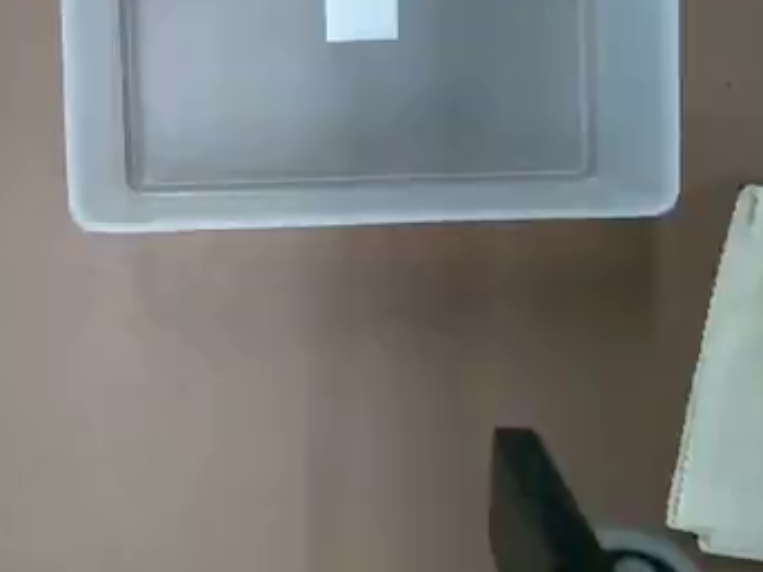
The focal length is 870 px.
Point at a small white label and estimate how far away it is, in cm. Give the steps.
Location: (361, 10)
Opposite edges: (325, 12), (397, 12)
Apparent size = 397 - 325 = 72 px
True size ≈ 4.5 cm
Depth = focal length × true size / apparent size = 870 × 4.5 / 72 = 54.4 cm
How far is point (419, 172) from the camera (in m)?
0.56
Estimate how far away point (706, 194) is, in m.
0.56
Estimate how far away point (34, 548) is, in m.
0.57
